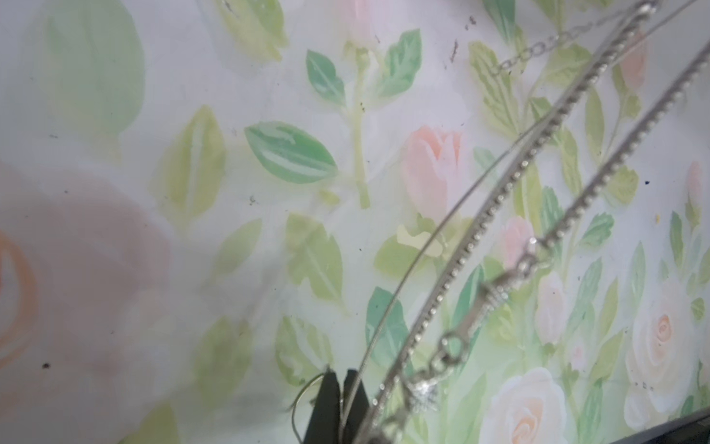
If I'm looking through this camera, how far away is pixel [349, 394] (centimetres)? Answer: It's roughly 8.4 cm from the lens.
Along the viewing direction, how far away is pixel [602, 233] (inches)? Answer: About 9.6 in from the camera.
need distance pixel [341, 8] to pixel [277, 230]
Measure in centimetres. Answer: Roughly 9.0 cm.
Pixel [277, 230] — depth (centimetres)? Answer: The camera is 12.3 cm from pixel [277, 230].
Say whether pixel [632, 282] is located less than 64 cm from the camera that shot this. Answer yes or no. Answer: yes
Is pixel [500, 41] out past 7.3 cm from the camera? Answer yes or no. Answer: yes
